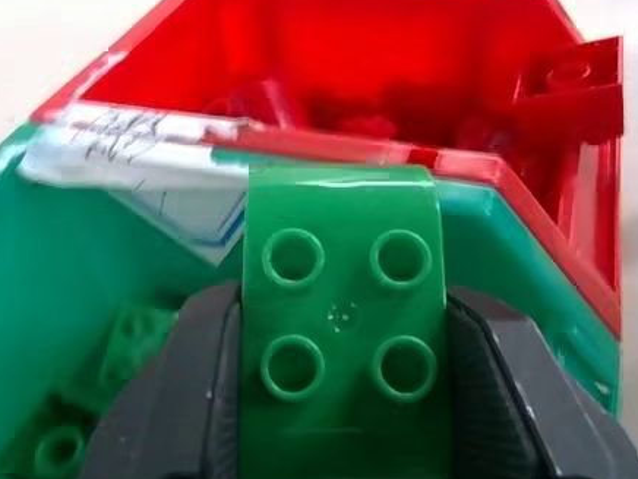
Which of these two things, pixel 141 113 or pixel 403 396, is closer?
pixel 403 396

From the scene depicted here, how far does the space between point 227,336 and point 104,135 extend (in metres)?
0.102

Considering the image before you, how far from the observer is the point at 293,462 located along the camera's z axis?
0.078m

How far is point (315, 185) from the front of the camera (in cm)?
9.0

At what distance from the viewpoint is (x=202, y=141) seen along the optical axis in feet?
0.486

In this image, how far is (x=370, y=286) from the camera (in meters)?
0.084

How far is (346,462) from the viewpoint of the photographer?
3.07 inches

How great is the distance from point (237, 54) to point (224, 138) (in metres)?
0.103

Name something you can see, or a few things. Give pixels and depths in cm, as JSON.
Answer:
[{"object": "small white label", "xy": [142, 170], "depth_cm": 14.7}, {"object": "green blocks", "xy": [60, 453], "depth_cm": 14.5}, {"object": "green block", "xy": [343, 318], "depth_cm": 8.2}]

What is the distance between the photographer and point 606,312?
0.137 m

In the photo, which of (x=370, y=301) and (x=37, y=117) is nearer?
(x=370, y=301)

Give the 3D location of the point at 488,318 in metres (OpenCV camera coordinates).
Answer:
(0.022, 0.010, 0.075)

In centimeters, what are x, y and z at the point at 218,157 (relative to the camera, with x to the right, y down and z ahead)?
(-2.5, -2.0, 14.3)

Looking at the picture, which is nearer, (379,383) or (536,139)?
(379,383)

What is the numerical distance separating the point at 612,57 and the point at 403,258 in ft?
0.482

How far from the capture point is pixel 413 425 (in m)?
0.078

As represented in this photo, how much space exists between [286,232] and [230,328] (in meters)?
0.017

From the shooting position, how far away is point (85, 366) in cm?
16.9
